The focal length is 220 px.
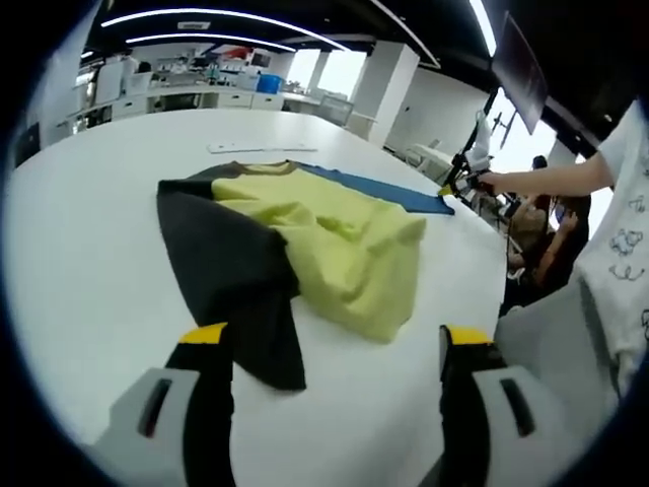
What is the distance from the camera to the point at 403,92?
3.64 metres

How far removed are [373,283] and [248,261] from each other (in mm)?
114

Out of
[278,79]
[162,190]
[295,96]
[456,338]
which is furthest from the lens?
[295,96]

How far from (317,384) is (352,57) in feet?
21.59

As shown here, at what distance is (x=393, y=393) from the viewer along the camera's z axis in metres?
0.14

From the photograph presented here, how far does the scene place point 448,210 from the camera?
543mm

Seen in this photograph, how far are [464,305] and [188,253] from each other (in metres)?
0.36

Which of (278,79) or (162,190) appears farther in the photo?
(278,79)

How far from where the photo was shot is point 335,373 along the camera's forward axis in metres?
0.15

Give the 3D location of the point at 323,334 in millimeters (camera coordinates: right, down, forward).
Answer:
(-8, 85, 176)

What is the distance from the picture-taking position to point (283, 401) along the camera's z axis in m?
0.12

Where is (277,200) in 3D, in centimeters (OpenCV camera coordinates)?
(-8.0, -5.4, 29.4)

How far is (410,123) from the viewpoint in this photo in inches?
173.47

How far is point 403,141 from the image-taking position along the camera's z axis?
467.4 cm

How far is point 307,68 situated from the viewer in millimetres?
5084

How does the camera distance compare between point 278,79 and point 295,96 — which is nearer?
point 278,79

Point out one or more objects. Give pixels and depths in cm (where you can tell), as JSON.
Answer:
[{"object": "white table", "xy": [91, 263]}, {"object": "flat blue template", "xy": [390, 190], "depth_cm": 50.1}, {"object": "thin white strip", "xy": [249, 148], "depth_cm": 44.5}]

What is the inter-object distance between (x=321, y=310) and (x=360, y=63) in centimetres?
622.6
